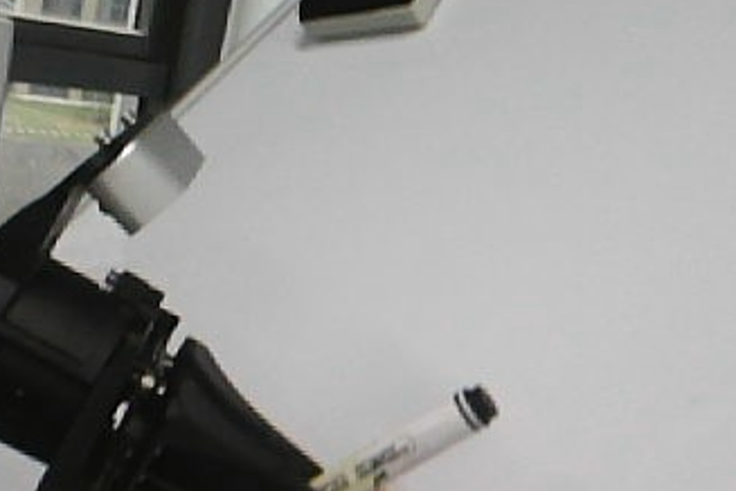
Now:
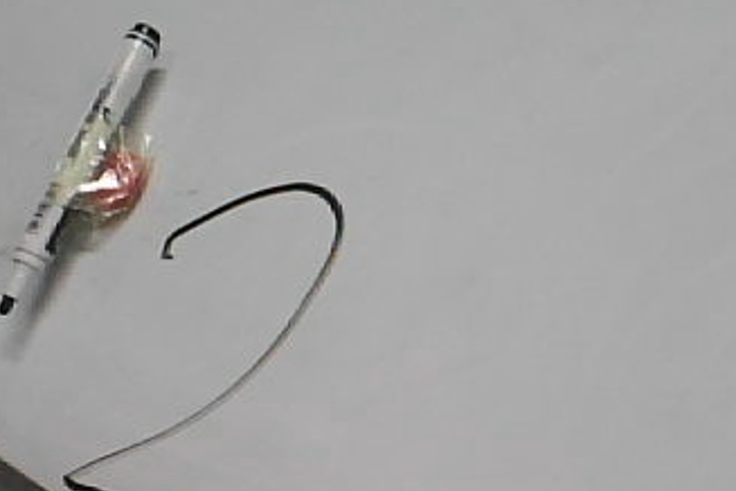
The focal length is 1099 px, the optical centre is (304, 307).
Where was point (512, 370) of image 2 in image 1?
out of view
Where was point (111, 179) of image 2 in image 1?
out of view
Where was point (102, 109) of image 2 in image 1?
out of view
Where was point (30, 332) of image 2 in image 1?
out of view
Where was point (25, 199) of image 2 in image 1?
out of view
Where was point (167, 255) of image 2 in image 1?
out of view
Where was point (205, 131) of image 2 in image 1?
out of view
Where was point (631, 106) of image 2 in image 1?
out of view
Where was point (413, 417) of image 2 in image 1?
out of view
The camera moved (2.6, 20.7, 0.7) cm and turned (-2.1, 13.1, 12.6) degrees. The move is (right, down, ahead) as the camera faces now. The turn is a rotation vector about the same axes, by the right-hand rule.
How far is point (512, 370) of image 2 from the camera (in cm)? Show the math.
Same point in image 1: out of view, so can't triangulate
Estimated depth ≈ 34.1 cm
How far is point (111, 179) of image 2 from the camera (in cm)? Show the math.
Same point in image 1: out of view, so can't triangulate
Estimated depth ≈ 45.5 cm
